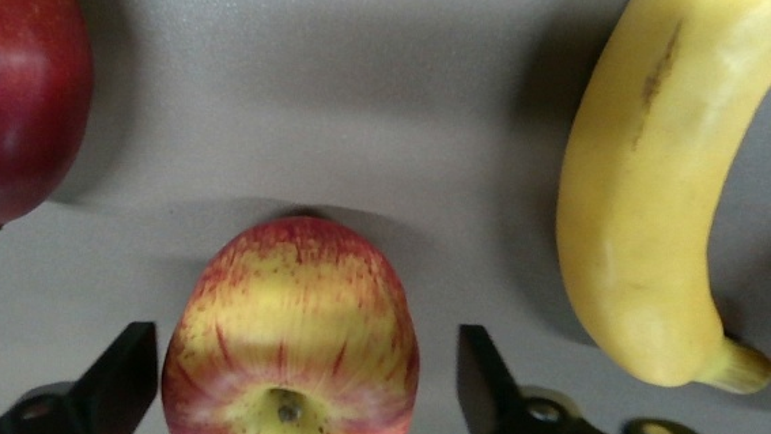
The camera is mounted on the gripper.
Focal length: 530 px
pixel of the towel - No towel in this image.
